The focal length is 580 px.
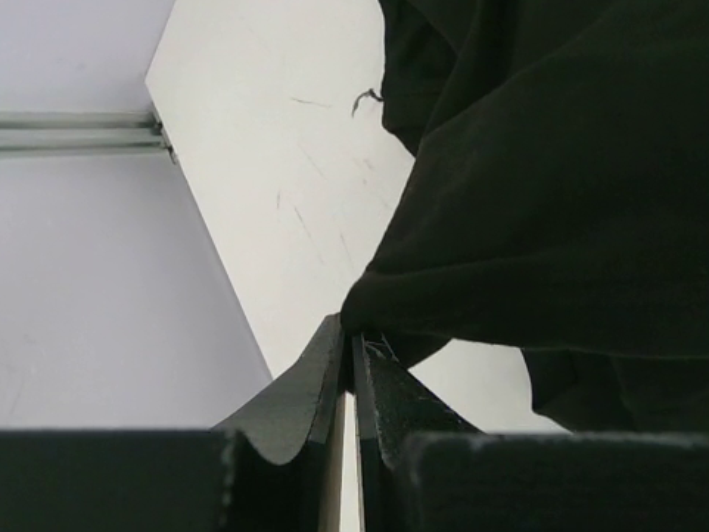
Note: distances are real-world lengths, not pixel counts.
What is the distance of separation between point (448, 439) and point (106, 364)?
491 millimetres

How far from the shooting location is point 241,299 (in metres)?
0.479

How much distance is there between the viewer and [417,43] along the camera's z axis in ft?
0.918

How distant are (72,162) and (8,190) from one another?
0.066 metres

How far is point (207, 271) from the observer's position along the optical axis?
0.563 m

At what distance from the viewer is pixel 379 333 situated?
0.417ft

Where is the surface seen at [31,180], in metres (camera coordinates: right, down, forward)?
(-0.288, -0.076, 0.512)

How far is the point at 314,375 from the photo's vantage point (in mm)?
101

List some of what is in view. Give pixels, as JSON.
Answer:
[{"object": "cloth", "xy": [618, 134]}]

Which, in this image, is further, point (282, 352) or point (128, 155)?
point (128, 155)

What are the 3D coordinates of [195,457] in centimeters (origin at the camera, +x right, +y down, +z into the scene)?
(-0.9, 1.1, 3.3)

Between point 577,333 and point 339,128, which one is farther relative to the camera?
point 339,128

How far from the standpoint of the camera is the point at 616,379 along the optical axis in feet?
0.776

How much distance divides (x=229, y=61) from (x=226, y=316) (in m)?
0.234

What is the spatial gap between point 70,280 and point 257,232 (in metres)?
0.177

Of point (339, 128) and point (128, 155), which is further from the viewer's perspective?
point (128, 155)

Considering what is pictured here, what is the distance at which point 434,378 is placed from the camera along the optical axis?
0.331m

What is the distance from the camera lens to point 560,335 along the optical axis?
146mm
